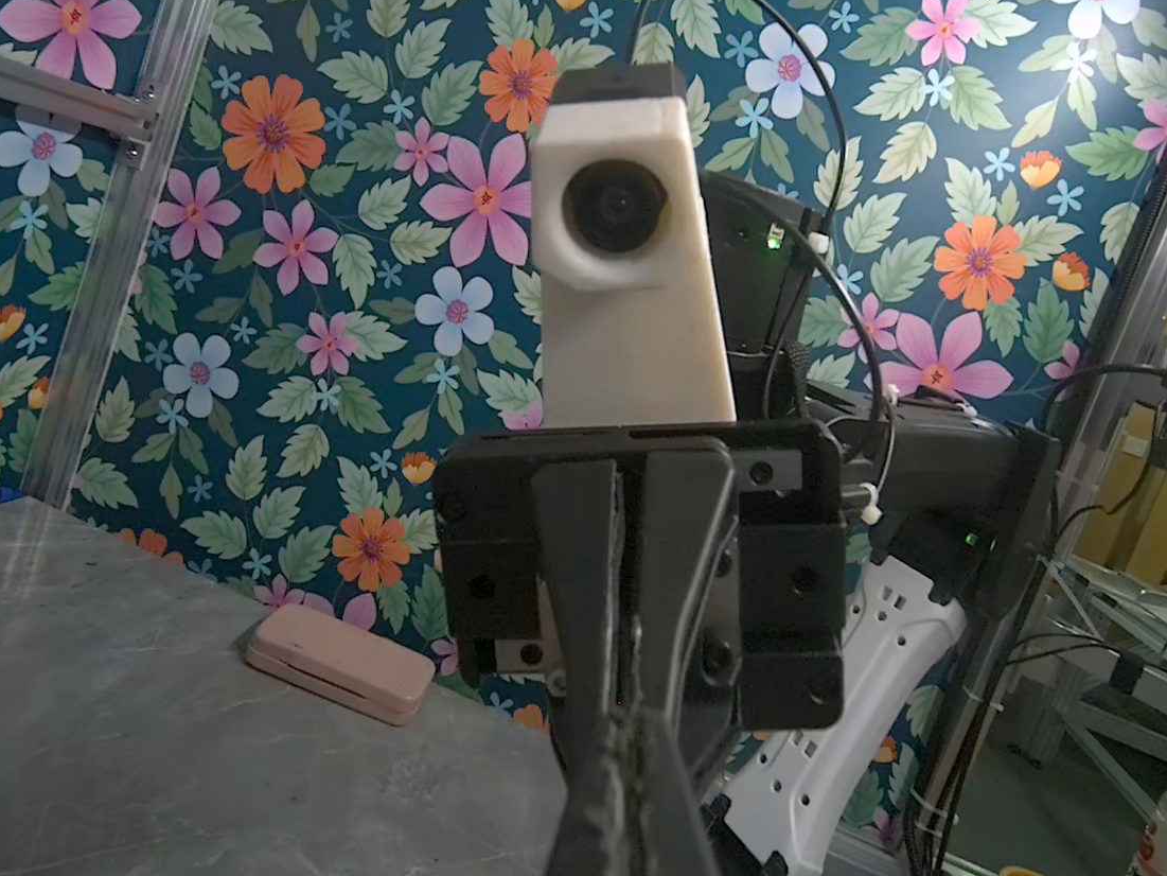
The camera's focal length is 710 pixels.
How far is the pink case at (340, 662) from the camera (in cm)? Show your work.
True size ≈ 16.4 cm
Edges: (257, 628), (423, 696)
Size in the image = √((423 - 257)² + (696 - 628)²) = 179 px
Distance from the camera = focal length × true size / size in the image = 710 × 16.4 / 179 = 65.1 cm
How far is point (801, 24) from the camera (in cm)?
71.8
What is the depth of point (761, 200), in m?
0.25
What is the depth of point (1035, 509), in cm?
45.5
